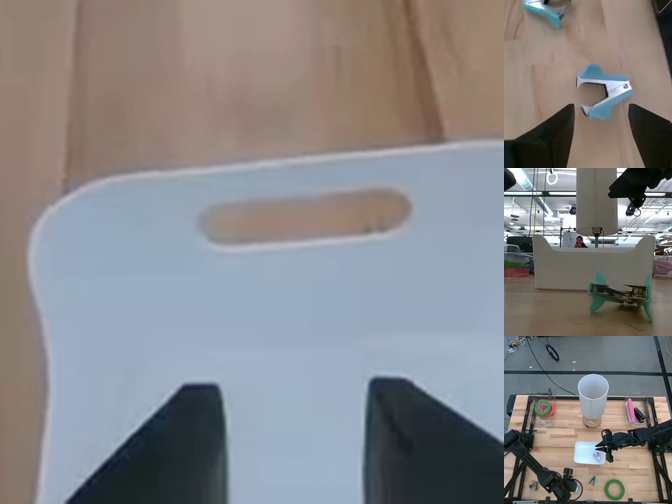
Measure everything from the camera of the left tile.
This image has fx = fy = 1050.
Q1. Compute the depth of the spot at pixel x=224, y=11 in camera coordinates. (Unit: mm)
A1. 428 millimetres

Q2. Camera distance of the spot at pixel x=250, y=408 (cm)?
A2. 31.0 centimetres

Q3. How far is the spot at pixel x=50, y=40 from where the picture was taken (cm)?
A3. 43.0 centimetres

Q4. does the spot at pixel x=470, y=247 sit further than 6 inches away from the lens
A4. yep

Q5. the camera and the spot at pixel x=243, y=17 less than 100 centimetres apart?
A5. yep

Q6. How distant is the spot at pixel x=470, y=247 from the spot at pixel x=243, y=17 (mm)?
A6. 177 millimetres

